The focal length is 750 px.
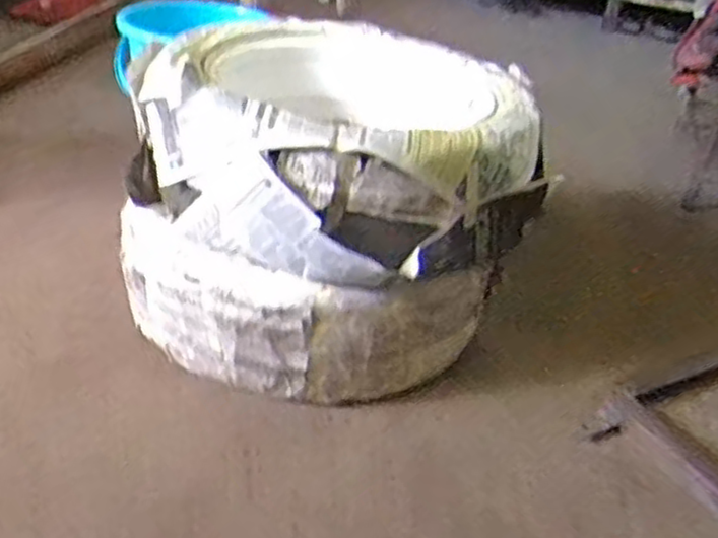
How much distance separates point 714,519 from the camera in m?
1.009

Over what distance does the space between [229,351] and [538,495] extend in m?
0.469

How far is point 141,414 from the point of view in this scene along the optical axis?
3.536ft

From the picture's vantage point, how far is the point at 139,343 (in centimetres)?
117.4

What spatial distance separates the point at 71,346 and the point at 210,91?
0.475 metres

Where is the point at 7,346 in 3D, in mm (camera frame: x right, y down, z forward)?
(-545, 120, 1152)

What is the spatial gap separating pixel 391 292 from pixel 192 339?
0.973ft

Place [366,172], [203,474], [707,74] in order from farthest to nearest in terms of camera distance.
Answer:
[707,74], [203,474], [366,172]

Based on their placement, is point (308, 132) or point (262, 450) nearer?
point (308, 132)

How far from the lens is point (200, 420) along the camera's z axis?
3.533ft

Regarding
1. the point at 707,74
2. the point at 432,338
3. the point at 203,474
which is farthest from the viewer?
the point at 707,74

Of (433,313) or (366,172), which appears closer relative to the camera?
(366,172)

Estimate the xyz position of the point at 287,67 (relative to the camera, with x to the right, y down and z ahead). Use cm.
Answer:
(-12.5, -35.1, 130.1)

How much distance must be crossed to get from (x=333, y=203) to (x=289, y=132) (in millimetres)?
102

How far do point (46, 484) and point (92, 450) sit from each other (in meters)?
0.084

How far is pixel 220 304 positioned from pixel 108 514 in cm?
29.5

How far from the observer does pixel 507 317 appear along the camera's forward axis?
1.242 meters

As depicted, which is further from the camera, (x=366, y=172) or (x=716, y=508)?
(x=716, y=508)

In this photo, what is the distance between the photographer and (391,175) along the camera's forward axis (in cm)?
92.1

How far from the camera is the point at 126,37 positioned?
1.594 meters

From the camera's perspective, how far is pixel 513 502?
102.9 centimetres

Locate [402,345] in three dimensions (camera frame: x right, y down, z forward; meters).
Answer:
(0.061, 0.110, 1.090)

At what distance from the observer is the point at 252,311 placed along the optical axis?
100.0 centimetres
